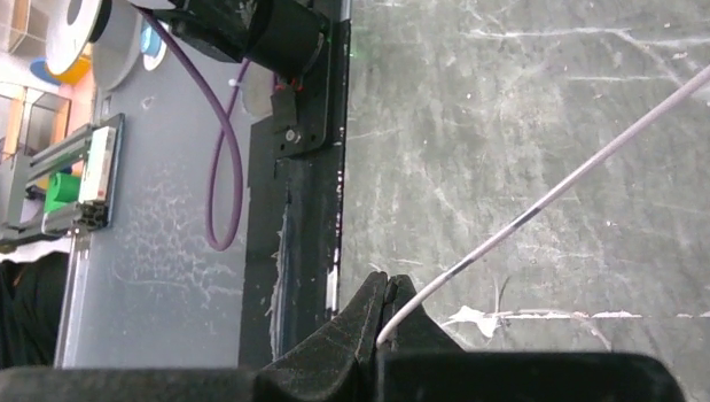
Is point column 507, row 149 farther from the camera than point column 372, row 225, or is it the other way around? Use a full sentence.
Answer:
Given point column 507, row 149 and point column 372, row 225, the farther one from the lens is point column 372, row 225.
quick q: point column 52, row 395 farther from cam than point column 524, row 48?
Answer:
no
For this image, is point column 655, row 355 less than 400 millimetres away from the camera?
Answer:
yes
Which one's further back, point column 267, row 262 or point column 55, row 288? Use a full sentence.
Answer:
Between point column 267, row 262 and point column 55, row 288, the one lying at greater depth is point column 55, row 288.
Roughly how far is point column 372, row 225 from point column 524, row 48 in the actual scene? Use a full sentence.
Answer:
The actual distance between point column 372, row 225 and point column 524, row 48 is close to 165 millimetres.
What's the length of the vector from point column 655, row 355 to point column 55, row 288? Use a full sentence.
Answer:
distance from point column 655, row 355 to point column 55, row 288 is roughly 945 millimetres
